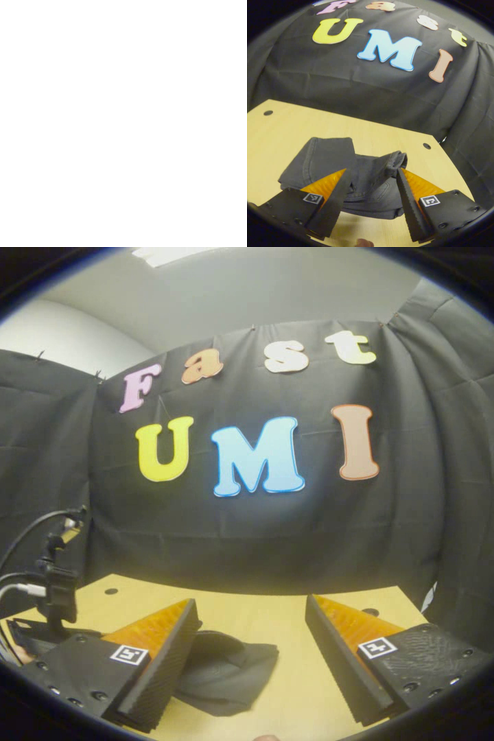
The camera sees the surface at (377, 110) at a depth of 0.78 meters.
Measured from the camera, the surface at (345, 111) is 0.79 meters away.
In camera coordinates, the surface at (443, 105) has a depth of 0.70 meters.
The z-distance from the camera to the jeans at (349, 178) is 0.12 meters.
From the camera's viewpoint, the farther of the surface at (424, 161) and the surface at (438, 122) is the surface at (438, 122).
From where the picture was taken, the surface at (427, 61) is about 0.57 meters away.
